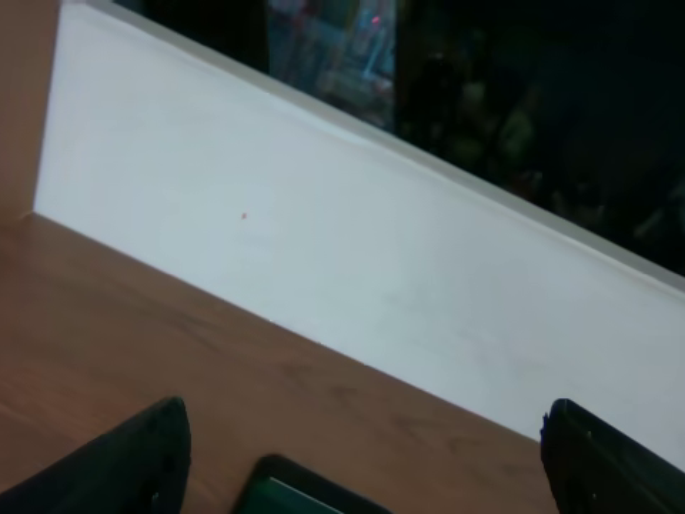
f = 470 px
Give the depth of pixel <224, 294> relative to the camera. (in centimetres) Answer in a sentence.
Along the camera's viewing axis, pixel <224, 294> is 84.4 cm out.
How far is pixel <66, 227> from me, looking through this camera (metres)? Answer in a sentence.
The distance from the camera to pixel <66, 227> is 0.846 m.
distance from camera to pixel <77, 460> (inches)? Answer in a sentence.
Pixel <77, 460> sits 2.7 in from the camera.
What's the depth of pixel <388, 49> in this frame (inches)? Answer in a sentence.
Along the camera's viewing axis, pixel <388, 49> is 28.3 in out.
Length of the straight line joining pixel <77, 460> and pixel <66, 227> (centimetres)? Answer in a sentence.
Pixel <77, 460> and pixel <66, 227> are 90.4 cm apart.
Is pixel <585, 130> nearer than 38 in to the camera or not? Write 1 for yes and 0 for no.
1
